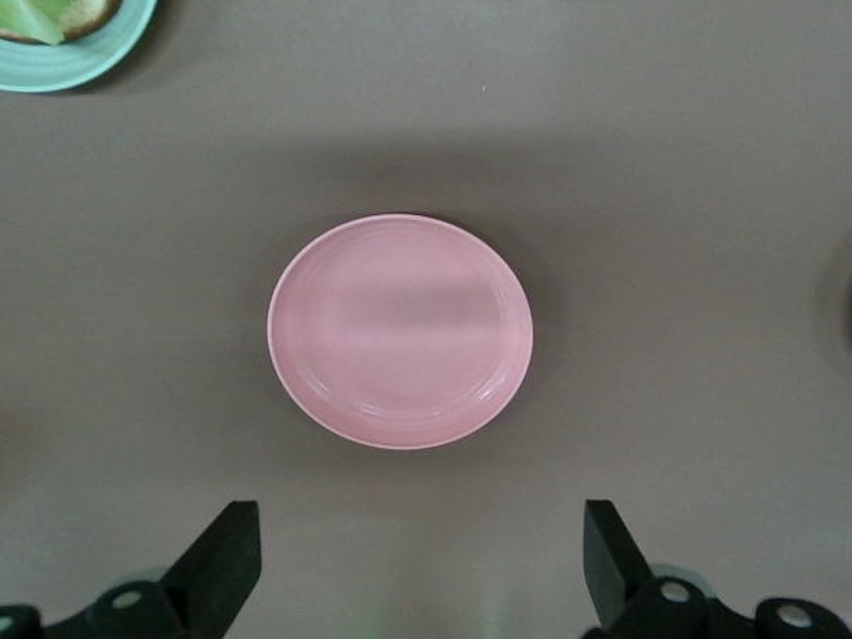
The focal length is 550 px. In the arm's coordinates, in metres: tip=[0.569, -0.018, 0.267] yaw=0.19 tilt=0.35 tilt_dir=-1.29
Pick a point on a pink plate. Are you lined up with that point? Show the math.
Pink plate: at (401, 320)
Spot straight below the gripper: (430, 242)
Error right in the picture ~ -0.025 m
Error up in the picture ~ -0.065 m
Picture right, in the arm's axes = (cos(yaw), sin(yaw)) = (cos(0.19), sin(0.19)) = (0.982, 0.189)
Picture up, in the arm's axes = (-sin(yaw), cos(yaw)) = (-0.189, 0.982)
Move = error right * picture right + error up * picture up = -0.025 * (0.982, 0.189) + (-0.065) * (-0.189, 0.982) = (-0.012, -0.069) m
Target = tip + move = (0.569, -0.018) + (-0.012, -0.069) = (0.557, -0.087) m
Length of the move = sqrt((-0.012)**2 + (-0.069)**2) = 0.070 m
Lined up (within 0.02 m)? 0.070 >= 0.02, so no
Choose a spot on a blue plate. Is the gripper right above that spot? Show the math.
Blue plate: at (33, 68)
Spot straight below the gripper: (430, 242)
Error right in the picture ~ -0.243 m
Error up in the picture ~ 0.121 m
Picture right, in the arm's axes = (cos(yaw), sin(yaw)) = (cos(0.19), sin(0.19)) = (0.982, 0.189)
Picture up, in the arm's axes = (-sin(yaw), cos(yaw)) = (-0.189, 0.982)
Move = error right * picture right + error up * picture up = -0.243 * (0.982, 0.189) + 0.121 * (-0.189, 0.982) = (-0.261, 0.073) m
Target = tip + move = (0.569, -0.018) + (-0.261, 0.073) = (0.308, 0.055) m
Length of the move = sqrt((-0.261)**2 + 0.073**2) = 0.271 m
Lined up (within 0.02 m)? 0.271 >= 0.02, so no
